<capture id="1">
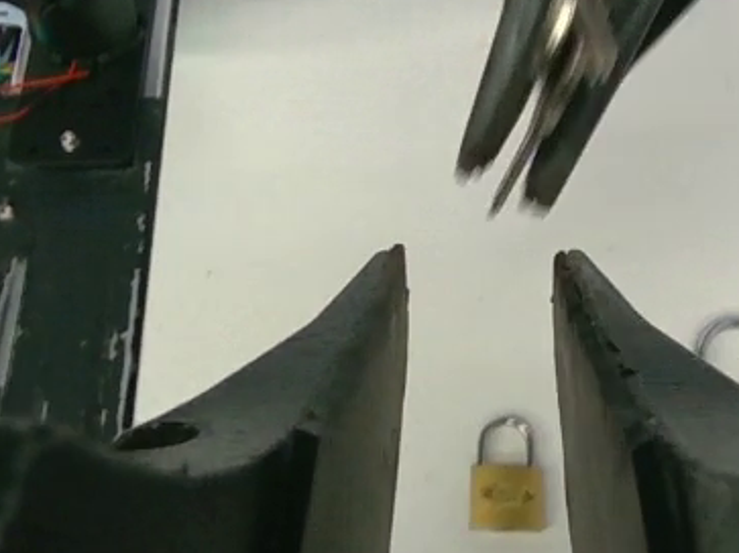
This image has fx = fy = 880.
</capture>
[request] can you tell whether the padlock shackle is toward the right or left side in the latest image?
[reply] Right.
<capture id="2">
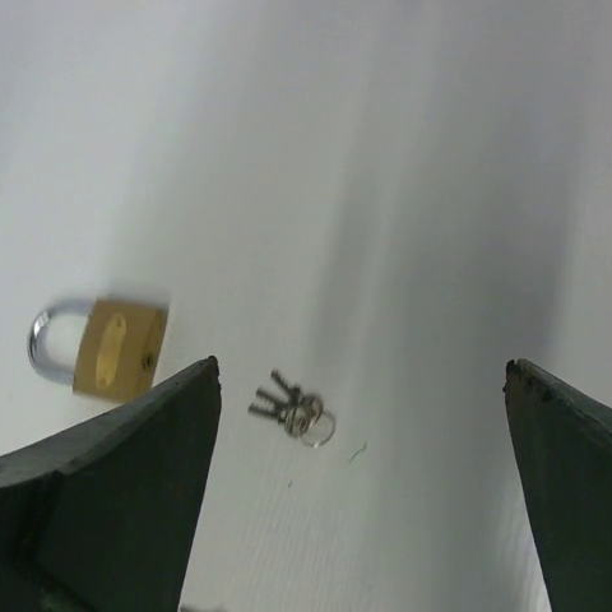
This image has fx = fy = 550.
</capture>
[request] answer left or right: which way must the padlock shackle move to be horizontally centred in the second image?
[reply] Right.
